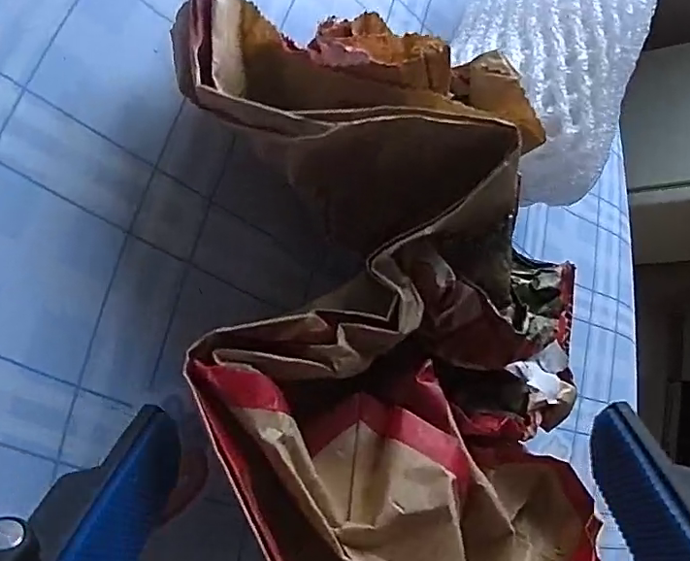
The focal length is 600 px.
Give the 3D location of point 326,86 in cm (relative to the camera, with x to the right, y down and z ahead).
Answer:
(-0.4, -3.7, 11.2)

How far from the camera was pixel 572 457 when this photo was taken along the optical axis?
23.4 cm

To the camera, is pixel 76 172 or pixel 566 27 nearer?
pixel 76 172

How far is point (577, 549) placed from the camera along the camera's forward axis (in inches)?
5.17

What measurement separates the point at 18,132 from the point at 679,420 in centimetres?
337.7

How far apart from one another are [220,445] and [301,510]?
0.058 feet

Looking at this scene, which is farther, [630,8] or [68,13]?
[630,8]

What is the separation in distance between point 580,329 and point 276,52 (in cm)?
19.7

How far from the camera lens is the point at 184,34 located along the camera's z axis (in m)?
0.10

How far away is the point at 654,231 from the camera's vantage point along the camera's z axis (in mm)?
1473

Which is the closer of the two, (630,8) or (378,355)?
(378,355)

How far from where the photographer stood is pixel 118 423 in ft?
0.39

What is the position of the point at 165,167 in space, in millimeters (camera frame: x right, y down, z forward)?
(-40, -25, 128)

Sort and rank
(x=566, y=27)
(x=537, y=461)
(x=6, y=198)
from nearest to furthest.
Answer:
1. (x=6, y=198)
2. (x=537, y=461)
3. (x=566, y=27)

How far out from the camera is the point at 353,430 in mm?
110

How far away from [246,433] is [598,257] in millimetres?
219

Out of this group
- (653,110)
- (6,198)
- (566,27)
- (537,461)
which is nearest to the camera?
(6,198)

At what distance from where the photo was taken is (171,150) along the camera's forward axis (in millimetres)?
129

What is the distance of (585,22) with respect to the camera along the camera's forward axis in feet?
0.54

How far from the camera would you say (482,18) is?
0.18 m

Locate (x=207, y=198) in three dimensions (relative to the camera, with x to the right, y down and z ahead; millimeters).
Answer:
(-32, -19, 136)

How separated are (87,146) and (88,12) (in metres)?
0.03

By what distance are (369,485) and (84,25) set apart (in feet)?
0.36
